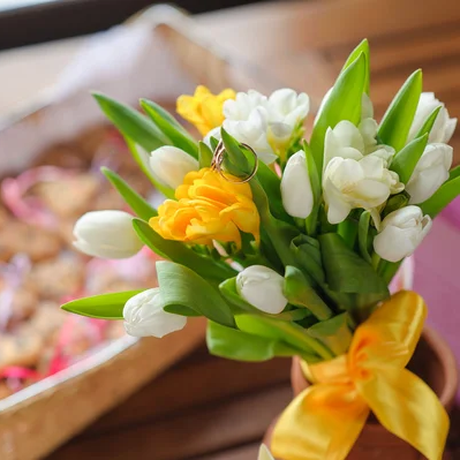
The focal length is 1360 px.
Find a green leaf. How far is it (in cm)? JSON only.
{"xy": [340, 105], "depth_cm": 71.1}
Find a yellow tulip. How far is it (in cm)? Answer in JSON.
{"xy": [208, 210], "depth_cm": 67.1}
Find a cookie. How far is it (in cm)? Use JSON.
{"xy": [2, 352], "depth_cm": 99.3}
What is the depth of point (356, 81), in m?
0.707
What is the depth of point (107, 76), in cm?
120.1
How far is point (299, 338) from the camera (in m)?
0.761
